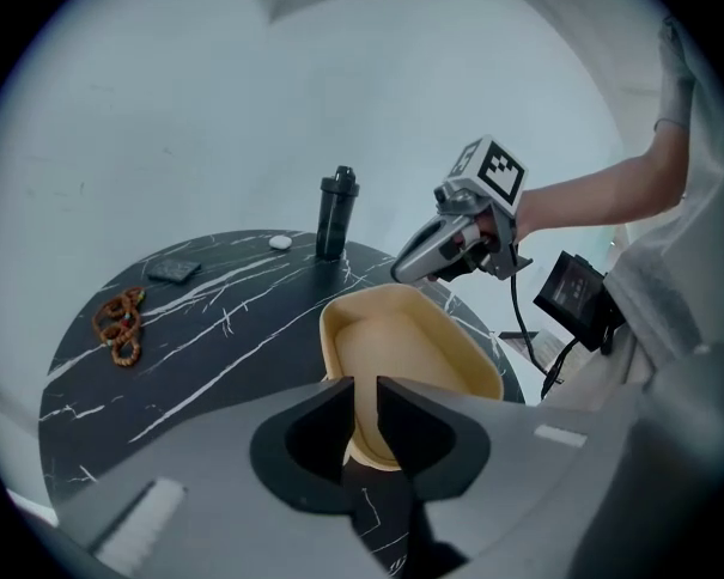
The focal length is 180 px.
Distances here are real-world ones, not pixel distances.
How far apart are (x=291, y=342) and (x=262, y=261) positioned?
23.5 cm

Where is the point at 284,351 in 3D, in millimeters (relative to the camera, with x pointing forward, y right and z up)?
(207, -96, -76)

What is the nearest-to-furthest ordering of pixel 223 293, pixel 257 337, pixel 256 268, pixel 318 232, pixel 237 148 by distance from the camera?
1. pixel 257 337
2. pixel 223 293
3. pixel 256 268
4. pixel 318 232
5. pixel 237 148

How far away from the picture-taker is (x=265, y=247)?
16.73 inches

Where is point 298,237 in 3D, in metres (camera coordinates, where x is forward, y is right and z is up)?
(0.527, -0.195, 0.160)

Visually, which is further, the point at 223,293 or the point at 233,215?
the point at 233,215

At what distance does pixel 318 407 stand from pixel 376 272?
0.390 meters

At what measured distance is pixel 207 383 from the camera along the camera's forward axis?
144mm

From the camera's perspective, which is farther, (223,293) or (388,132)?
(388,132)

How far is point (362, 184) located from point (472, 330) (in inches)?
26.98

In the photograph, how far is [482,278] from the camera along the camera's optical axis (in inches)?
40.20

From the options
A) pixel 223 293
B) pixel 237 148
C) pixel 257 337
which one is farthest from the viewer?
pixel 237 148

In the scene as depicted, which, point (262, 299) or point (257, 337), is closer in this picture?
point (257, 337)

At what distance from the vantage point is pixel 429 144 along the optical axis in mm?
621

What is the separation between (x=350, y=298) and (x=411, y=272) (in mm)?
76

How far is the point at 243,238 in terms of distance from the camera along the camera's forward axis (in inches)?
17.45

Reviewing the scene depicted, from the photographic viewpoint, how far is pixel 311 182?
66.9 centimetres

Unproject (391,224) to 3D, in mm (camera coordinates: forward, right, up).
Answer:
(816, 140, 308)

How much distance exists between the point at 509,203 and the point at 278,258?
0.421 metres

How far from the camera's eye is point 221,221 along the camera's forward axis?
61.7 centimetres

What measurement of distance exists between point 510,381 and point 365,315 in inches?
10.65

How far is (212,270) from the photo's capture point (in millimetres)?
295

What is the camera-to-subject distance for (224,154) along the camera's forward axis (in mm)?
478
